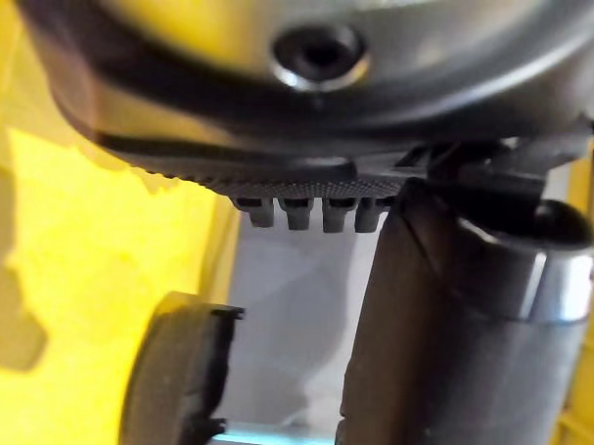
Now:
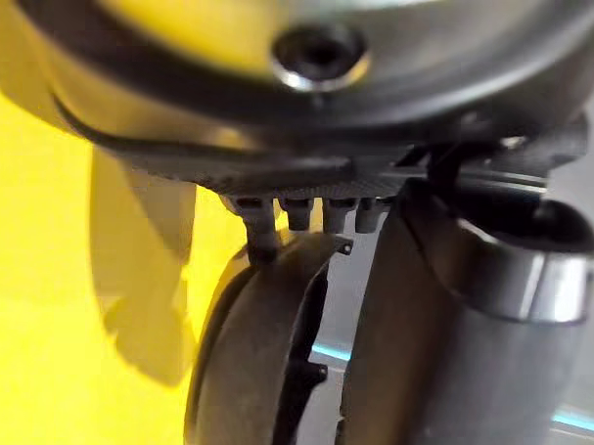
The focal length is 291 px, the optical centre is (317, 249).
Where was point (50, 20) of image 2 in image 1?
on the gripper
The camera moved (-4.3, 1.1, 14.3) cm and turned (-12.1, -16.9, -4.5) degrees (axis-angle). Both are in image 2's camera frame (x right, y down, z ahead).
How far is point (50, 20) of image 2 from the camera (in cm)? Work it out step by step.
Same point in image 1: it moves with the camera, so can't triangulate
Depth by eye ≈ 3.9 cm
